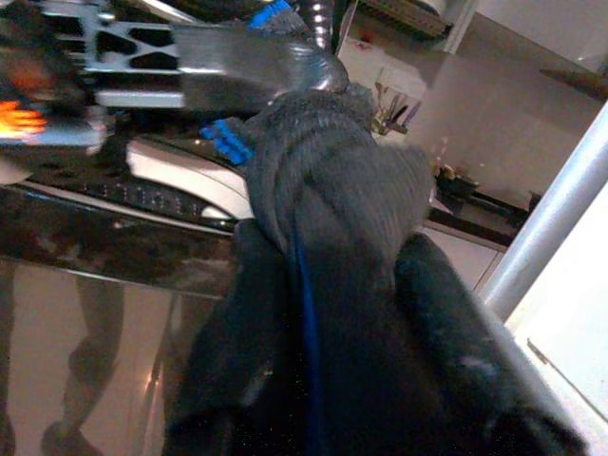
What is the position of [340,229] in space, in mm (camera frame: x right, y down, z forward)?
(7, 1, 70)

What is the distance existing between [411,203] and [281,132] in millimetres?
35

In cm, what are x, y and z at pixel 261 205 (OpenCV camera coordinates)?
(-0.9, -0.4, 8.5)

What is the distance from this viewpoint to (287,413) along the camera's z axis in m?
0.059

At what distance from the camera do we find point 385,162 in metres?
0.077

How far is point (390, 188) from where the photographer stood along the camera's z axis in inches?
2.94

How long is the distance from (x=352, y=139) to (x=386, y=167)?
0.051 ft

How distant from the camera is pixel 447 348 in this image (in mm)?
58

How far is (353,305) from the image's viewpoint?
63mm

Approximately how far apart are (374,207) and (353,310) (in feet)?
0.065

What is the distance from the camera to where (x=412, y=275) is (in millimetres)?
67

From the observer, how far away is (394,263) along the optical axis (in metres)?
0.070

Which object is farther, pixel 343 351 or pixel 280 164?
pixel 280 164

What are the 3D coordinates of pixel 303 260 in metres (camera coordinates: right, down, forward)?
(0.000, 0.007, 0.069)

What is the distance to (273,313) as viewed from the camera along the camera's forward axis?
0.064m

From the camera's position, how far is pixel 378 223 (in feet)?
0.233

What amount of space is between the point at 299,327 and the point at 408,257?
0.023m

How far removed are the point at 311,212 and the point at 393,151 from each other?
0.023 metres

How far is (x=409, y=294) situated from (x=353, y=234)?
14 mm
